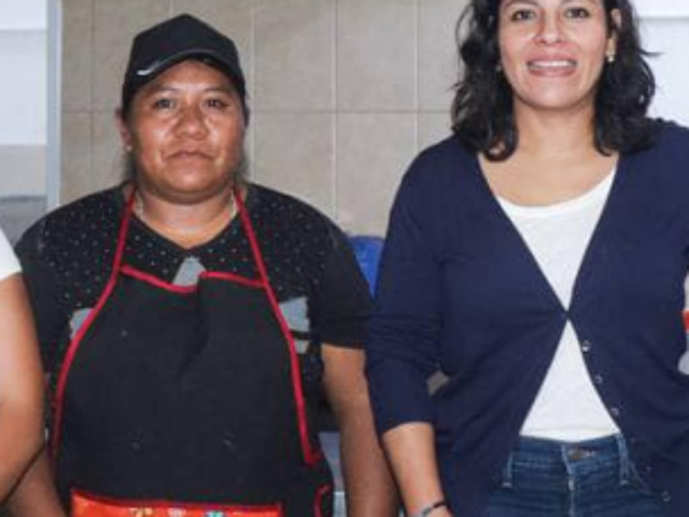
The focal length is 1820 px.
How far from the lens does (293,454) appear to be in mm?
2184

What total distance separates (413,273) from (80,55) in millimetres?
2548

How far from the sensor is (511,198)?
79.8 inches

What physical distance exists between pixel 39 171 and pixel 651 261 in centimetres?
210

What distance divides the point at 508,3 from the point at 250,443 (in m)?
0.59

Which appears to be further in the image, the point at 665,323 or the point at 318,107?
the point at 318,107

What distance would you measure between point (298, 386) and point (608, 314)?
0.42 metres

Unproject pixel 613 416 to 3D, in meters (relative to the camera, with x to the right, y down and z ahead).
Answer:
(0.29, 0.17, 1.93)

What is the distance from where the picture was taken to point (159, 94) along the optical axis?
219 cm

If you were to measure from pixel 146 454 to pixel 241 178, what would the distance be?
0.39 meters

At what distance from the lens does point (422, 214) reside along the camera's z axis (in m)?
2.04

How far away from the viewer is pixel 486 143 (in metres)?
2.06

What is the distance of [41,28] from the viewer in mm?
3677

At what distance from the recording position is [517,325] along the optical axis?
1.95 metres

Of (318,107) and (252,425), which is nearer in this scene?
(252,425)

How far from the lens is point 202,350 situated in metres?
2.14

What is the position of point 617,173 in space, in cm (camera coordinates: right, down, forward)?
(31, -10, 202)

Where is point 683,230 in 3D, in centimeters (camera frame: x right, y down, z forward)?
(38, -3, 202)

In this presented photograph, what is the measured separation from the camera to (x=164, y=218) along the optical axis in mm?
2202

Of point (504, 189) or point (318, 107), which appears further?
point (318, 107)

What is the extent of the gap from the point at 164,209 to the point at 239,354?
0.21m
